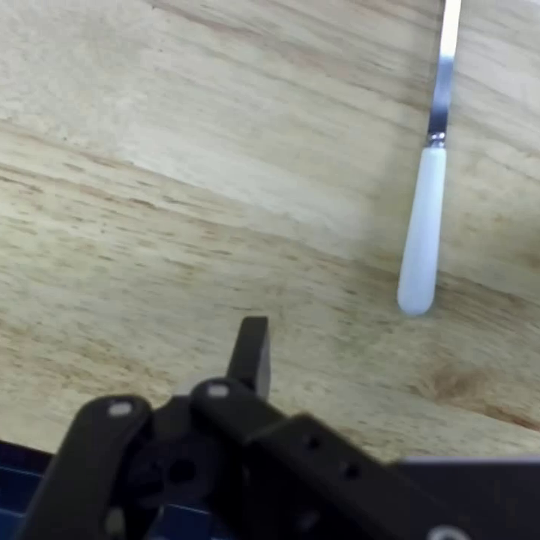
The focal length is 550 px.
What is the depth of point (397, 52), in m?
0.185
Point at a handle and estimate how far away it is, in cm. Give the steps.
Pixel: (419, 263)
Edge pixels: (412, 315), (436, 148)
Size in the image = √((436 - 412)² + (315 - 148)²) = 169 px
Real size ≈ 6.1 cm
Distance = focal length × real size / size in the image = 550 × 6.1 / 169 = 19.9 cm
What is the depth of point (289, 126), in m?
0.189
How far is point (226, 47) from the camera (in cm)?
18.1
